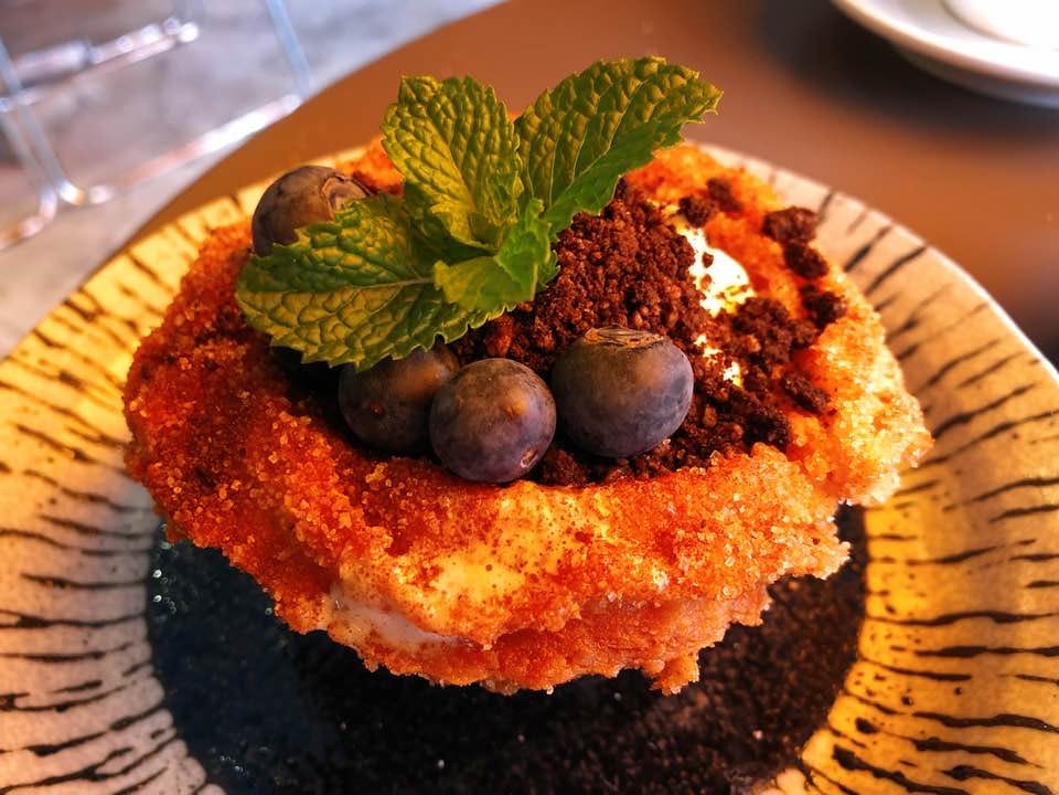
| required jaw opening for the orange sugar crust at (517, 533) | 0.089 meters |
| the blueberry at (621, 391) grip opening | 0.016 meters |
| est. distance the blueberry at (621, 391) to the orange sugar crust at (517, 533) | 0.020 meters |
| longest side of the mint sprig at (464, 211) | 0.059 meters |
| required jaw opening for the dessert at (534, 390) | 0.092 meters |
| the dessert at (534, 390) / the mint sprig at (464, 211) distance | 0.025 meters |
